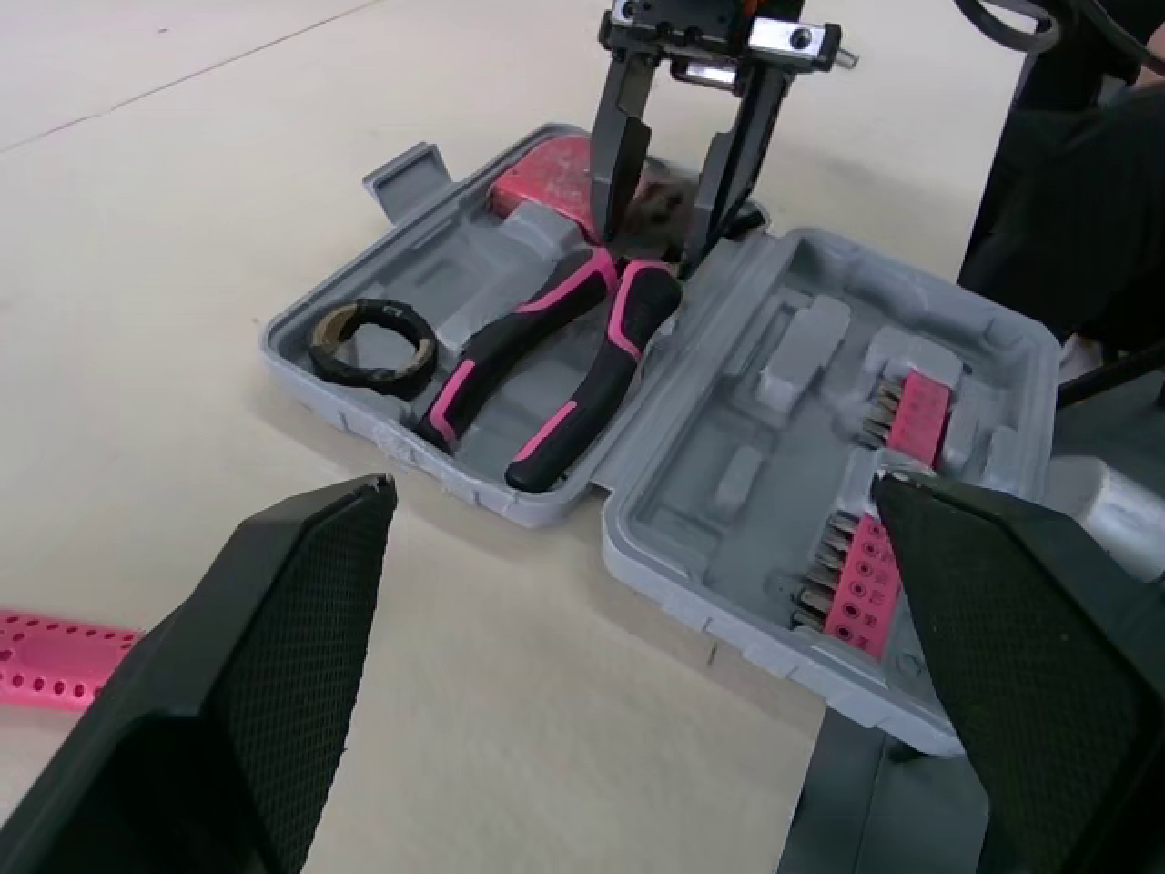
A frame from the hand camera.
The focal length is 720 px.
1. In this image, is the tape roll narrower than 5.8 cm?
yes
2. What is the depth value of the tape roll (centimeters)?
24.5
